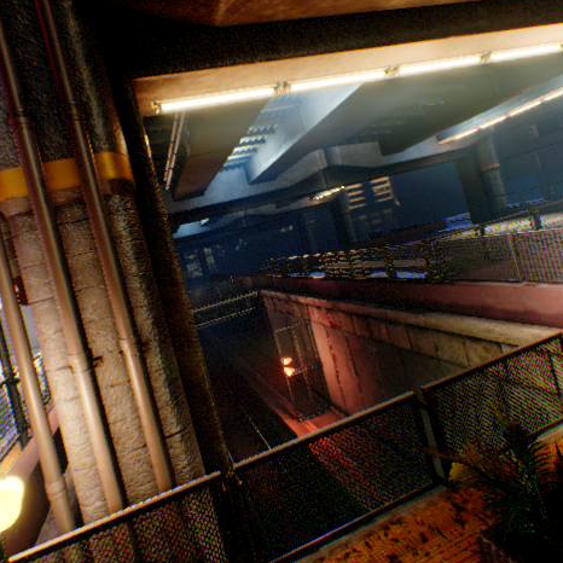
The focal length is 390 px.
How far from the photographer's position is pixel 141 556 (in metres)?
4.11

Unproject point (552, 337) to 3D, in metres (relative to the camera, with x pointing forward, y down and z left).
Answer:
(5.85, 0.73, -3.74)

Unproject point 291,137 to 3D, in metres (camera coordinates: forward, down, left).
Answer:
(18.35, -7.11, -0.47)

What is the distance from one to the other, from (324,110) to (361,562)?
47.4 feet

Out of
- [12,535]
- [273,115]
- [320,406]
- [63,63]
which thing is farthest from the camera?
[320,406]

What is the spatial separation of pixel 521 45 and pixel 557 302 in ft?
18.6

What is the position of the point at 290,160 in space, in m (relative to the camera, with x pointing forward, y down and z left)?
(22.10, -7.17, -0.49)

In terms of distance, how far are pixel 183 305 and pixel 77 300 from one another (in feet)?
5.38

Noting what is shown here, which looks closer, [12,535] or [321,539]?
[321,539]

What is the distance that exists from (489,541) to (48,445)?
185 inches

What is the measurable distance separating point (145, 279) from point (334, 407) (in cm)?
1891

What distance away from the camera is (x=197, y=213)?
1066 inches

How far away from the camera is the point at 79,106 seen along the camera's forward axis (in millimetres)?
3984

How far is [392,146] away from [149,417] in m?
28.9

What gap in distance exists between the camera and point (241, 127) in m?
13.5

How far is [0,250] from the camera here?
4.43 meters

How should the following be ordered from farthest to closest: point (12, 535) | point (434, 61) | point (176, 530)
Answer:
point (434, 61) → point (12, 535) → point (176, 530)

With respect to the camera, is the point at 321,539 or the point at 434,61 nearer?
the point at 321,539

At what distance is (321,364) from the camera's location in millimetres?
22024

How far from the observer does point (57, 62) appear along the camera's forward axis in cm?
386

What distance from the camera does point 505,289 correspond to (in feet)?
32.0

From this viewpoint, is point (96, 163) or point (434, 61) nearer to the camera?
point (96, 163)

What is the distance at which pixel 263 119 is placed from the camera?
17.9m
